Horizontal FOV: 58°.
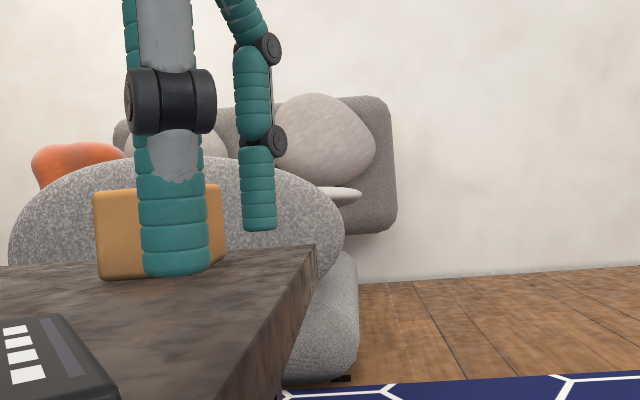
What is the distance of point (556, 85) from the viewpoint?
2.94 m

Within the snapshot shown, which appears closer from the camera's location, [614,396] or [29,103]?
[614,396]

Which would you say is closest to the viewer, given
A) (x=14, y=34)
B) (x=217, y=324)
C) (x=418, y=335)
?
(x=217, y=324)

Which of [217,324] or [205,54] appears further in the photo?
[205,54]

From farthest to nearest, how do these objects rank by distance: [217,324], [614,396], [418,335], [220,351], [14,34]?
1. [14,34]
2. [418,335]
3. [614,396]
4. [217,324]
5. [220,351]

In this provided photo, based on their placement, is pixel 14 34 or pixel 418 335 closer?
pixel 418 335

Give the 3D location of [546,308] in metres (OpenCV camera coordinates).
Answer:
(0.854, 0.409, 2.198)

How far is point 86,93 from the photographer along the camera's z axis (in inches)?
121.50

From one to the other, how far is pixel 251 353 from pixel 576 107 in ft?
9.87

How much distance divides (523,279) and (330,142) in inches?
45.64

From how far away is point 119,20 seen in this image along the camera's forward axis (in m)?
3.06

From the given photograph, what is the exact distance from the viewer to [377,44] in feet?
9.80

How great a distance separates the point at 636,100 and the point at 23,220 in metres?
2.80

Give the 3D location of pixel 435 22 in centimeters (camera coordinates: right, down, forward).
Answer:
(58.8, -90.4, 296.8)

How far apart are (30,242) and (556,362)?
141.9 cm

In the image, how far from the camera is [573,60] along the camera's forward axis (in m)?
2.93

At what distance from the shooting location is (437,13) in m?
2.97

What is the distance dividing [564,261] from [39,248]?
2467 mm

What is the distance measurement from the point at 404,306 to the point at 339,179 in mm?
628

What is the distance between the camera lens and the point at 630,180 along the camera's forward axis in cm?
293.3

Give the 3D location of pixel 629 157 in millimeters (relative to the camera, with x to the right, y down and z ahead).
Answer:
(1557, -214, 2930)

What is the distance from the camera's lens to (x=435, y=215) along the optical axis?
3.00 metres

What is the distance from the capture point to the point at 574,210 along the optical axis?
9.692ft
